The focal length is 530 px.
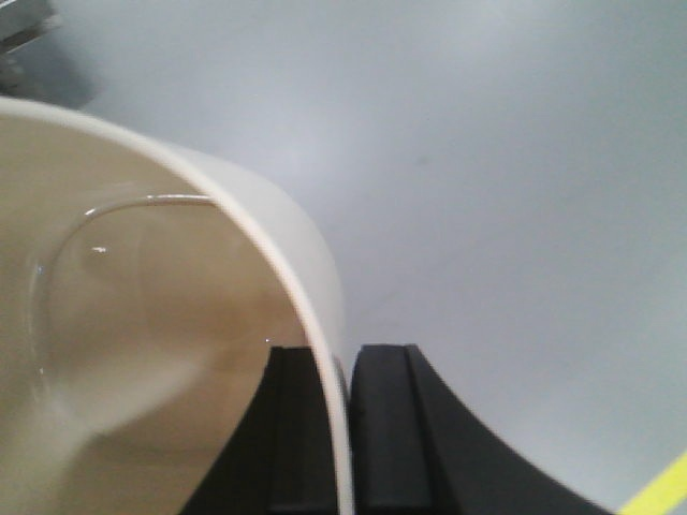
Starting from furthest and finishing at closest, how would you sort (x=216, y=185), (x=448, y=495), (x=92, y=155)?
(x=92, y=155) → (x=216, y=185) → (x=448, y=495)

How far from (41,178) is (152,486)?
0.10m

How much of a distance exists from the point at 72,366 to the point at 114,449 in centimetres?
3.1

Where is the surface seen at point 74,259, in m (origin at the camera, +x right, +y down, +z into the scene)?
(-0.087, 0.006, 0.173)

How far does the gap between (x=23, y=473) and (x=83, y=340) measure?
0.04 meters

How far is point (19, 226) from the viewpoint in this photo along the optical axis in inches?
6.13

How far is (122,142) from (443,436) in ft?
0.35

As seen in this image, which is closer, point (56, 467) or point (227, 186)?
point (227, 186)

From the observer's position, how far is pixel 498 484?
7.2 cm

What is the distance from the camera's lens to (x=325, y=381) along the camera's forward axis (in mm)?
92

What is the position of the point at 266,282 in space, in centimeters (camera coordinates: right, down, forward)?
(-2.6, 1.4, 17.9)

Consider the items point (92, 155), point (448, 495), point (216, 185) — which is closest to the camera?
point (448, 495)

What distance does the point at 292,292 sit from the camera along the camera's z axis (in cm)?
10.5

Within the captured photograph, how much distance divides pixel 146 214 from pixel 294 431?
0.11m

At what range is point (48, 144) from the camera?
12.7 centimetres

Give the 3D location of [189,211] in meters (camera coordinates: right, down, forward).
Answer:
(-0.050, -0.009, 0.172)

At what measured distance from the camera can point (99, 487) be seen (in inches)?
6.54

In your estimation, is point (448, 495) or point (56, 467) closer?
point (448, 495)

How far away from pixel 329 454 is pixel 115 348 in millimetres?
122

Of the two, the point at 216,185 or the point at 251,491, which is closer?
the point at 251,491

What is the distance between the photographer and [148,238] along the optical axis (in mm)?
174

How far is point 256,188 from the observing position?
44.3 centimetres

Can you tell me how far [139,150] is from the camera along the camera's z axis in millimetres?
140
